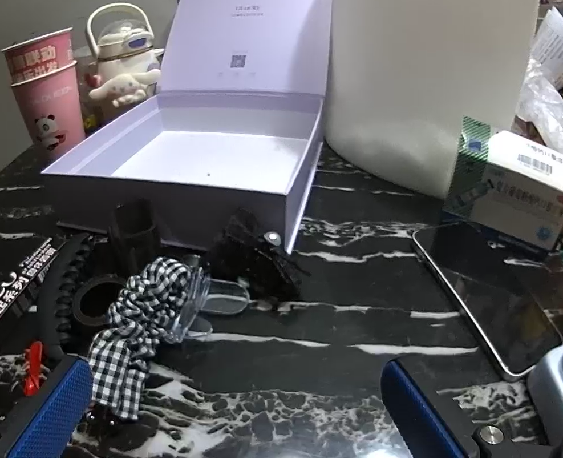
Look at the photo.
Please determine how far apart the black marble worktop at (300, 414) and the lilac box at (210, 151) are. (in cm)
approximately 31.4 cm
Please compute the straight-line distance between point (219, 157) and the checked scrunchie at (141, 317). (in cm)
approximately 25.3 cm
How far does point (435, 372) lie from the point of view of this shot in cm?
approximately 18.4 cm
